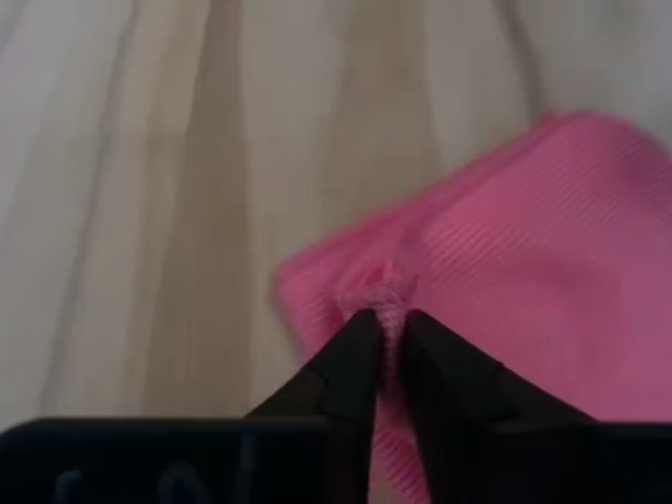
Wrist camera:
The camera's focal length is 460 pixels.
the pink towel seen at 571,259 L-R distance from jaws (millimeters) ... right 58
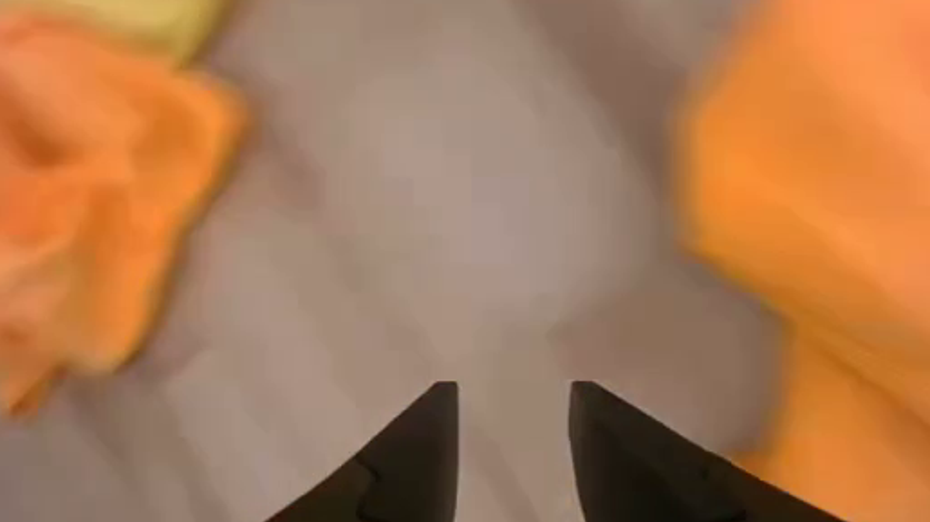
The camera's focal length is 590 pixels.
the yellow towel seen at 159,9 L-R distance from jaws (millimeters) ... left 156
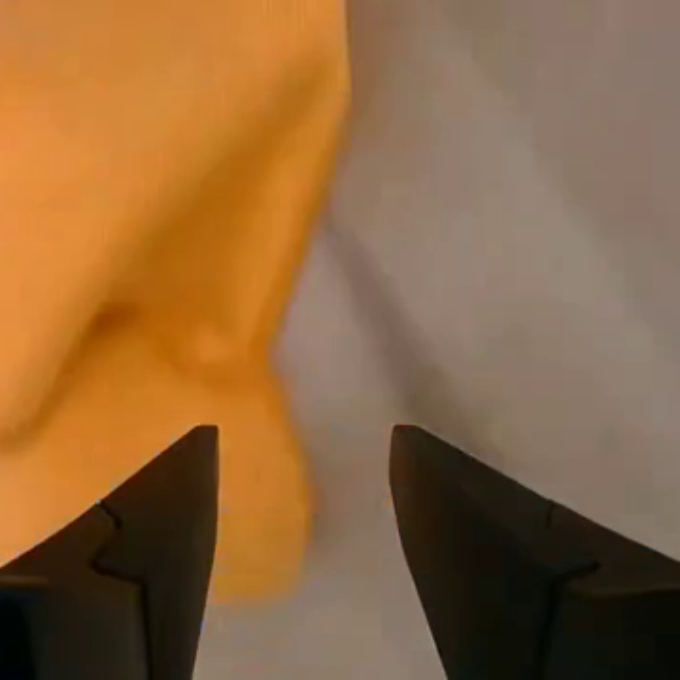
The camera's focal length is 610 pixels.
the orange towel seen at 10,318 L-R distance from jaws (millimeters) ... left 75
